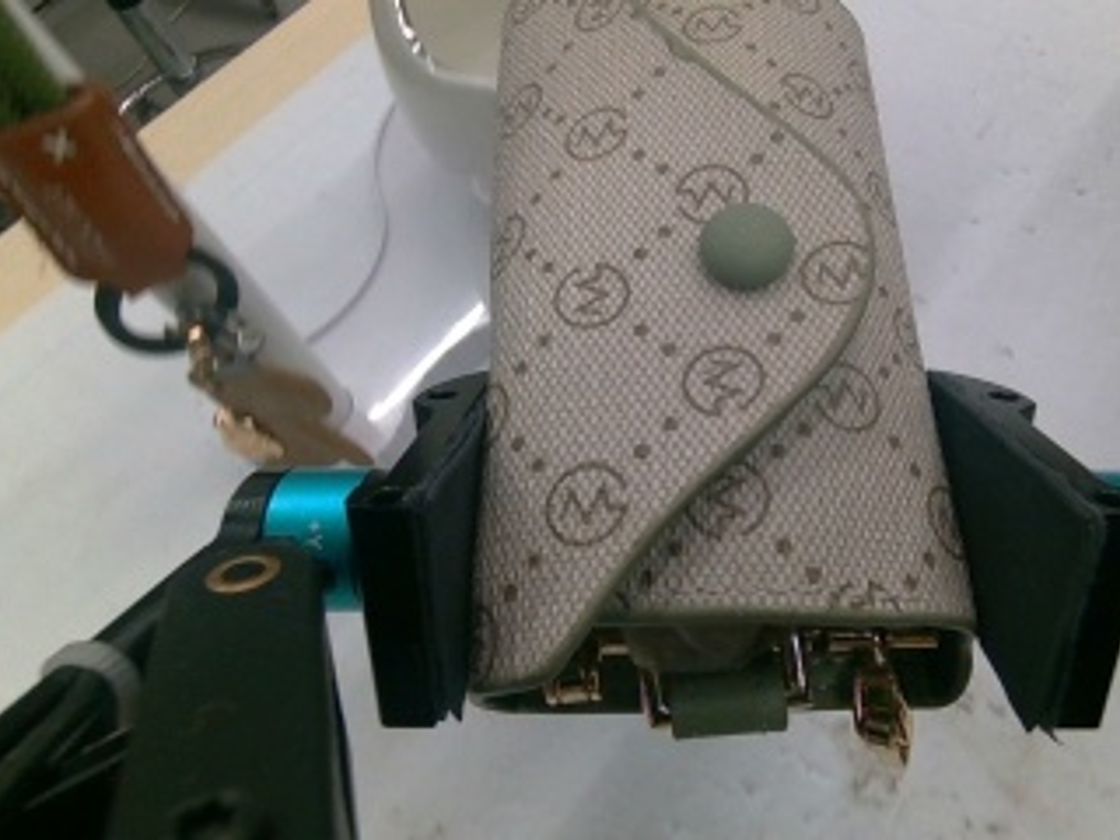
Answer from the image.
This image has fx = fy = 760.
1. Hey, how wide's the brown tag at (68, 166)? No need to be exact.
0.02 m
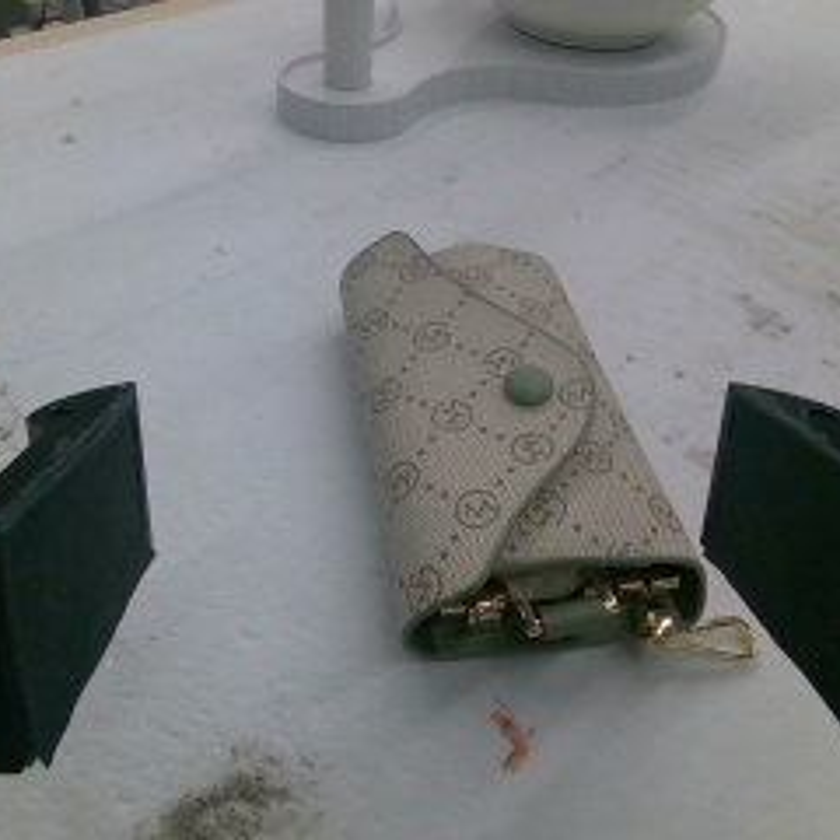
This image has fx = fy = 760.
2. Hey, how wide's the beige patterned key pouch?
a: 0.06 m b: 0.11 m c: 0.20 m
a
